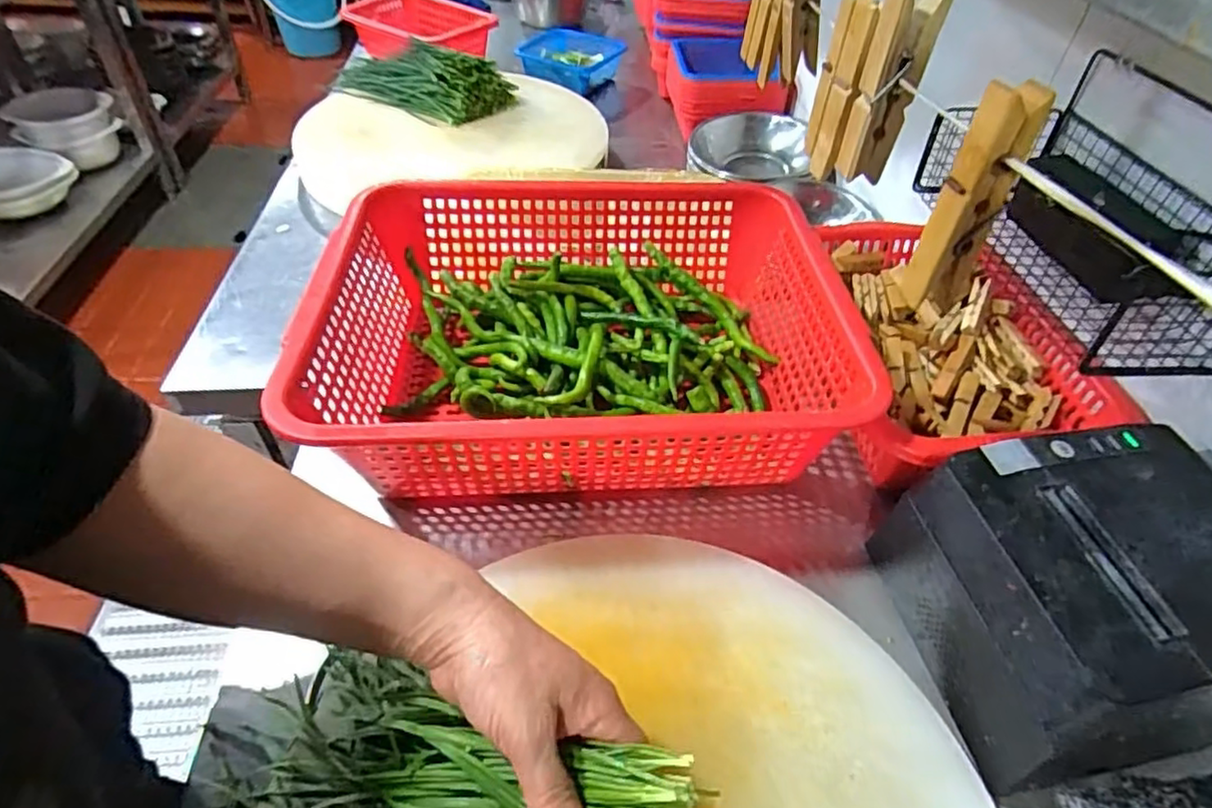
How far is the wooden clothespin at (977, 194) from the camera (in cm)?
16.7
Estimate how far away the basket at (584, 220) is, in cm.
52.2
